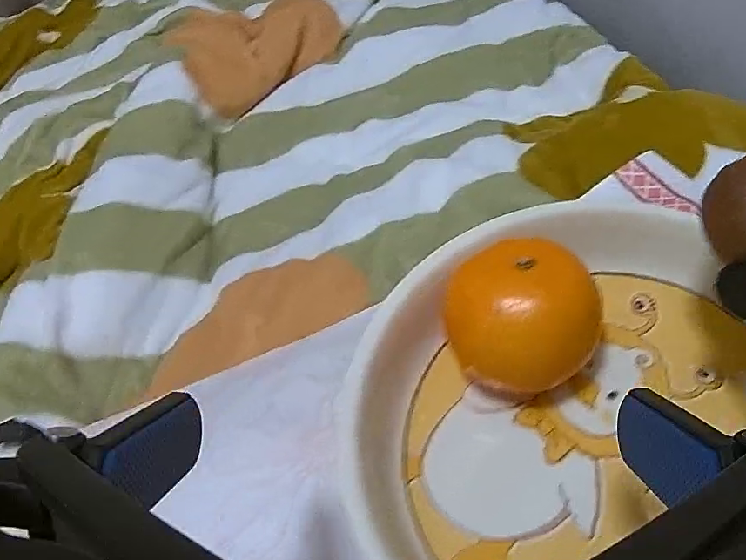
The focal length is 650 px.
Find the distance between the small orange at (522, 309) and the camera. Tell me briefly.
The small orange at (522, 309) has a depth from the camera of 21.7 cm.
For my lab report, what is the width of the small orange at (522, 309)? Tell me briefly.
The width across the small orange at (522, 309) works out to 5.5 cm.
